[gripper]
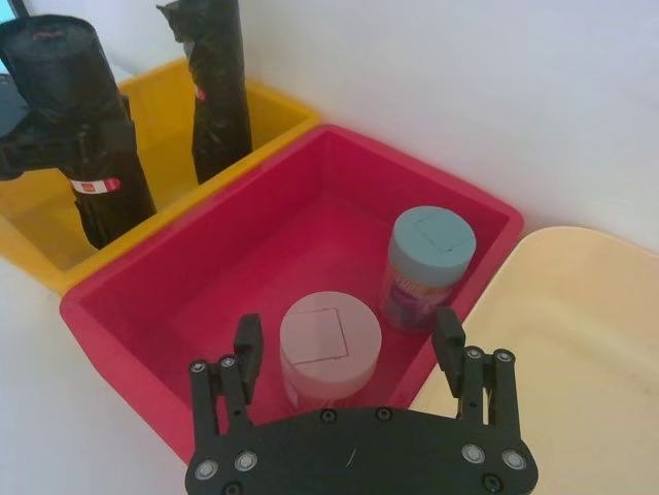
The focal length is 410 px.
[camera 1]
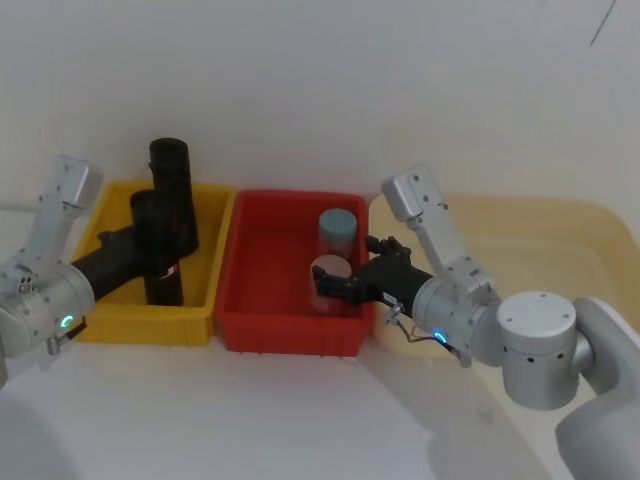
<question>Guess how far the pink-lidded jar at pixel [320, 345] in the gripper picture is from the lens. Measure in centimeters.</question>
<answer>18.8</answer>
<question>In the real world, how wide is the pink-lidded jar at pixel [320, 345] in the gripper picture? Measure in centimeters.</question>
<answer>4.7</answer>
